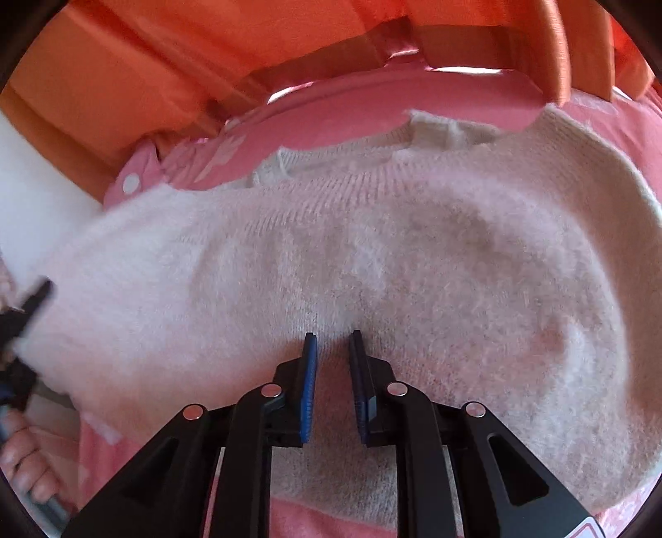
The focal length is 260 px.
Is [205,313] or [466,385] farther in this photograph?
[205,313]

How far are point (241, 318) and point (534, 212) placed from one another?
182 millimetres

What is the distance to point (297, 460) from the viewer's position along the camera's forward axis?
3.60 inches

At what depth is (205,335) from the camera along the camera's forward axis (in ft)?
0.466

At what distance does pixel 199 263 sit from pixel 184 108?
1.229 feet

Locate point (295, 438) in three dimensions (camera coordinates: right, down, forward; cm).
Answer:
(-1.2, 4.8, 6.5)

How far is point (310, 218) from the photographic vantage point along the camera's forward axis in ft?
0.537

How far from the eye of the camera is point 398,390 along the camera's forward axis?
76 millimetres

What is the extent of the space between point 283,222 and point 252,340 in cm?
8.2

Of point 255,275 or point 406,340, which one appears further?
point 255,275

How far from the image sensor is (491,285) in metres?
0.105

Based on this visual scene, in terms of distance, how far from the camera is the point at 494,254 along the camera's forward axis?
110mm

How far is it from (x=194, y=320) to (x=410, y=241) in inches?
5.64

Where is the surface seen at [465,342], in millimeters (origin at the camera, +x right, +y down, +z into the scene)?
(56, 28, 97)

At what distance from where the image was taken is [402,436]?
6.1 centimetres

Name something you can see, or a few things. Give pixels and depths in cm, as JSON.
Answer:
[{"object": "white fuzzy sweater", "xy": [372, 265], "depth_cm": 13.0}]

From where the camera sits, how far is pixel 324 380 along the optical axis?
109 mm

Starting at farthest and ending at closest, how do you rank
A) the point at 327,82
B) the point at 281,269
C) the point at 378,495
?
the point at 327,82 > the point at 281,269 > the point at 378,495
